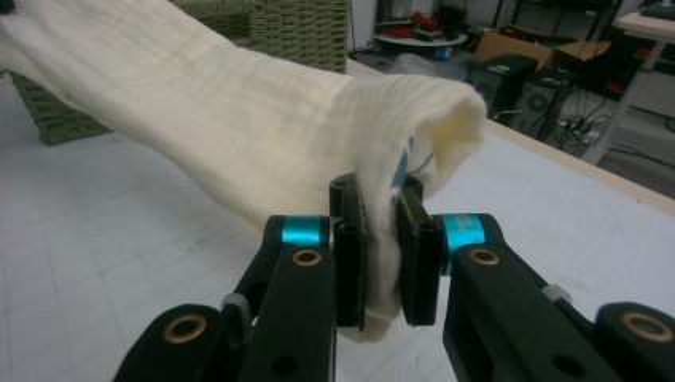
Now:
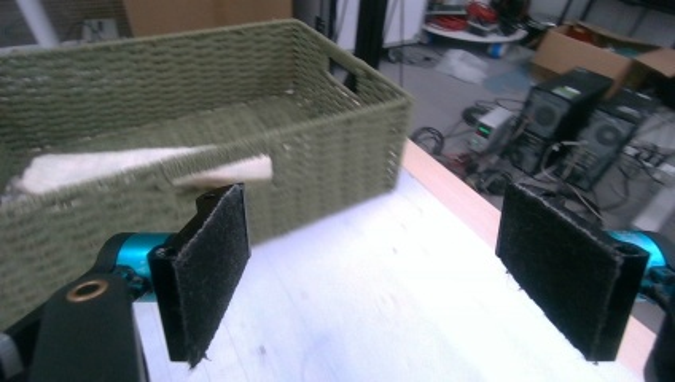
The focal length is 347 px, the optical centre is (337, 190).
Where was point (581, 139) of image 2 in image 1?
[518, 109]
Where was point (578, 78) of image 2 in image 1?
[509, 60]
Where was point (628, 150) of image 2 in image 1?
[559, 122]
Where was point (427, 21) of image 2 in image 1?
[378, 31]
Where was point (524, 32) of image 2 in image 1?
[464, 37]
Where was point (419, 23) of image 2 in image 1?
[370, 33]
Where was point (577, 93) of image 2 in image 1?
[507, 69]
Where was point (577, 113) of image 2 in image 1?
[510, 86]
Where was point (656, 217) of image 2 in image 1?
hidden
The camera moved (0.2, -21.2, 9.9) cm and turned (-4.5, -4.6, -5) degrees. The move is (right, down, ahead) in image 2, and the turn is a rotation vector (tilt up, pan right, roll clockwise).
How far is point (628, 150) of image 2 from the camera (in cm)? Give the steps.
In image 1: (559, 122)
Lens distortion: small
With the camera's turn undone = (559, 122) rotated by (4.5, 4.6, 5) degrees = (612, 111)
Shift in y = 111 - 150 = -39 px
Pixels from centre = 111 - 190 = -79 px
Depth = (focal length * move down - pixels from centre * move ahead) / shift = (347 * (-21.2) - (-79) * 9.9) / (-39) = (-7356.4 - (-782.1)) / (-39) = -6574.3 / (-39) = 168.6 cm
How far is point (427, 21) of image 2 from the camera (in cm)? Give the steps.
In image 1: (378, 31)
Lens distortion: small
With the camera's turn undone = (378, 31) rotated by (4.5, 4.6, 5) degrees = (425, 0)
Shift in y = 0 - 21 = -21 px
Pixels from centre = 0 - 190 = -190 px
Depth = (focal length * move down - pixels from centre * move ahead) / shift = (347 * (-21.2) - (-190) * 9.9) / (-21) = (-7356.4 - (-1881)) / (-21) = -5475.4 / (-21) = 260.7 cm
